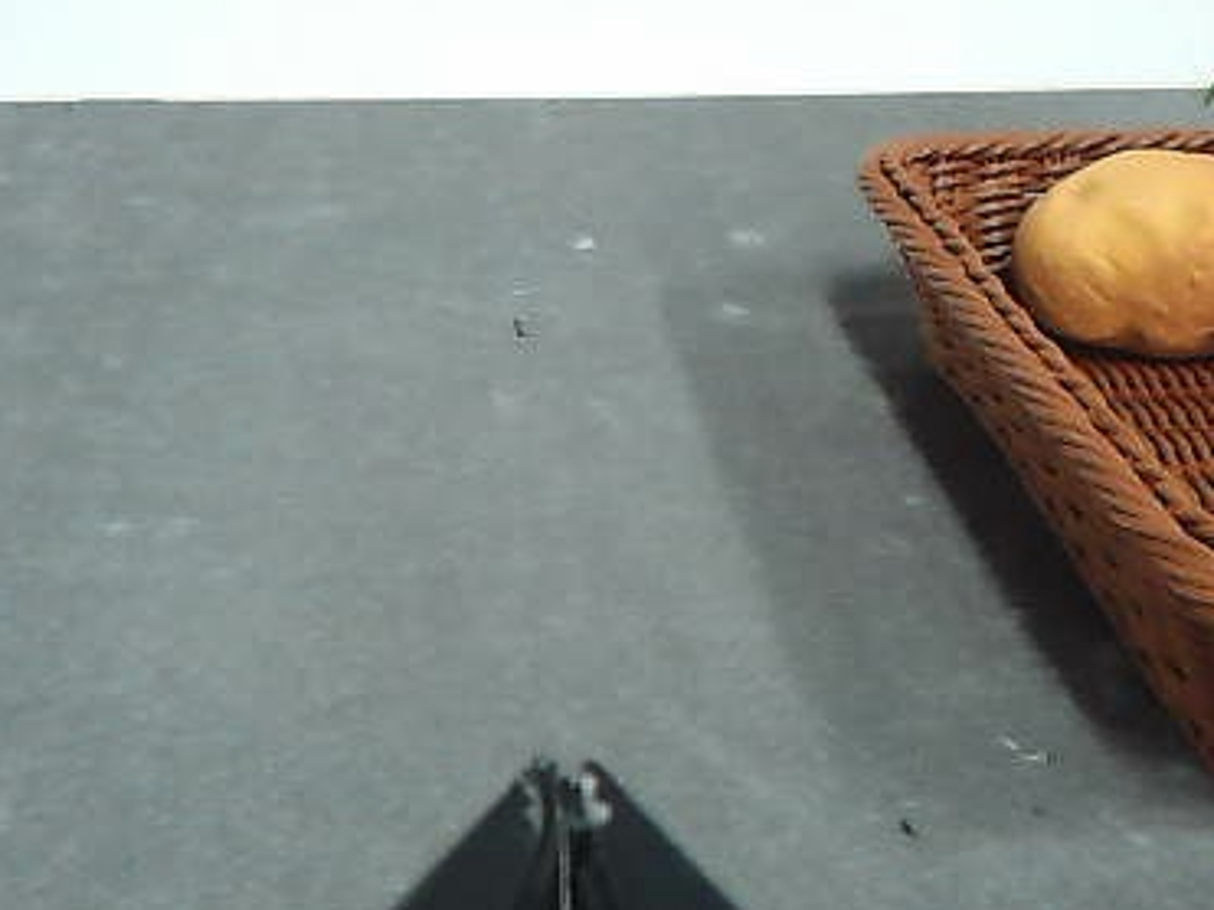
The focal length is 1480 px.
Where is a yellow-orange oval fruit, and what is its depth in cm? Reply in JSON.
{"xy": [1163, 250], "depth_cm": 43.4}
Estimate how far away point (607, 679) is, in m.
0.34
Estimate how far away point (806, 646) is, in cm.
35.5
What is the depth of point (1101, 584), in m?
0.35
